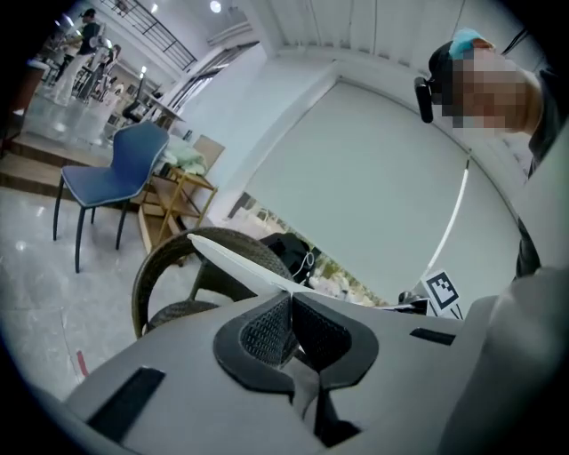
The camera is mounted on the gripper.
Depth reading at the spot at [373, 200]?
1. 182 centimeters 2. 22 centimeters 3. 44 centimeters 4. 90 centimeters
4.
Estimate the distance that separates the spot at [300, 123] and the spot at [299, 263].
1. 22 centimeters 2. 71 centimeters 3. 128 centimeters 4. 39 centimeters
3.
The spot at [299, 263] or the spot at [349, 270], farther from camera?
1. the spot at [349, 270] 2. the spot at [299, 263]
1.
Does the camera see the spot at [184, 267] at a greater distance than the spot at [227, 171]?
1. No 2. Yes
1.
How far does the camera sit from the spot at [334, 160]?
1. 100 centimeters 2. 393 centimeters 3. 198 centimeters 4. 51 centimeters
1.
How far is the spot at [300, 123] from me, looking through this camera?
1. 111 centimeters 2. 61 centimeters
1.
